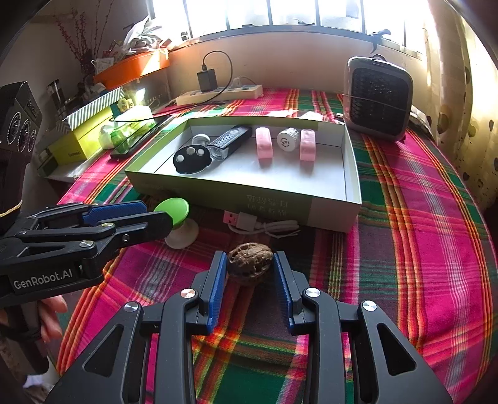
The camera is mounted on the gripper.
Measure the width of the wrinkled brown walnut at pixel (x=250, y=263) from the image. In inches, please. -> My estimate is 1.1 inches.
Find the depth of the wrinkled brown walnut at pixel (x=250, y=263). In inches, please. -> The depth is 4.4 inches.
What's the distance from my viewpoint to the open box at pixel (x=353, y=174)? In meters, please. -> Close to 0.152 meters.
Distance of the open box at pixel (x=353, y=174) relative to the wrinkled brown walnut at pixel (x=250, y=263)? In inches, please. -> About 4.8 inches.
